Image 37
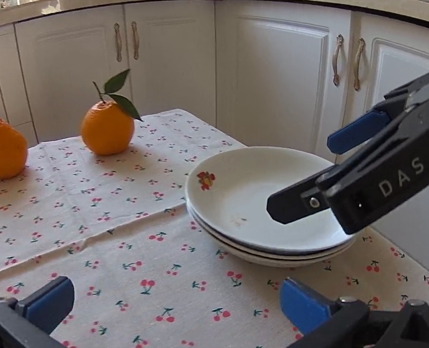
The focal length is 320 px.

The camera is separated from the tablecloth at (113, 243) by 11.7 in.
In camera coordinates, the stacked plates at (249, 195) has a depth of 14.0 in.
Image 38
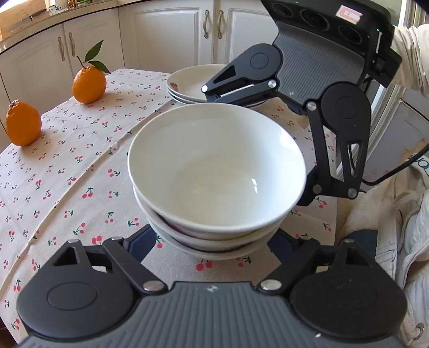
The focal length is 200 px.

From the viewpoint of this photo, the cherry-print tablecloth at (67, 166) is 9.1 in away.
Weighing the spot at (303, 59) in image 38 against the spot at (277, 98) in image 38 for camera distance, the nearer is the spot at (303, 59) in image 38.
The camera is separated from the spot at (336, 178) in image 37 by 5.4 in.
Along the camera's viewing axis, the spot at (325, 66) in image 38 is 4.7 in out.
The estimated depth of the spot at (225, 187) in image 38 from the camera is 6.0 in.
